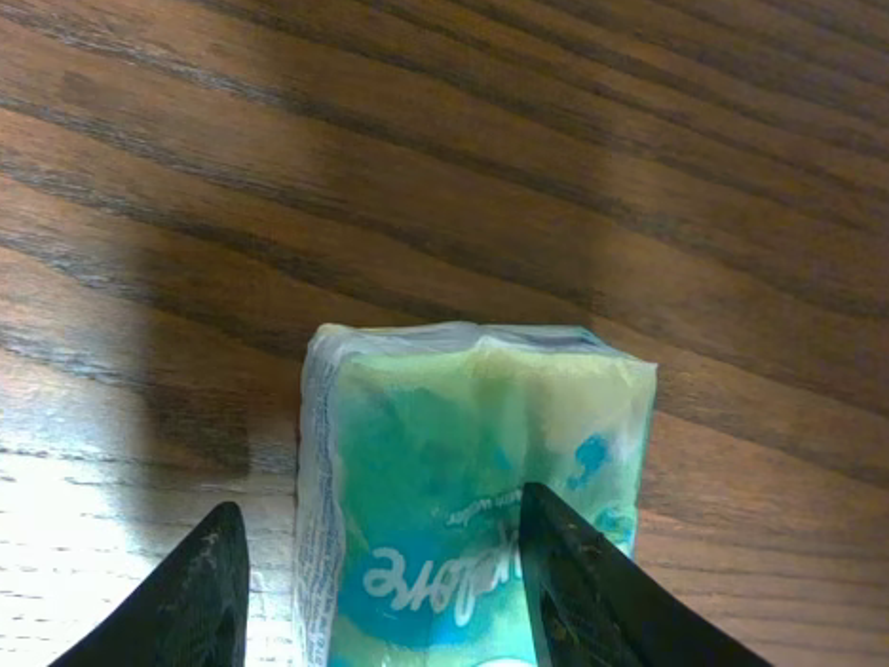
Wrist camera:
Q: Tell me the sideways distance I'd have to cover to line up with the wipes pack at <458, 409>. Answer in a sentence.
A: I need to move sideways to line up with the wipes pack at <458, 409>, and the move is 1.3 cm right.
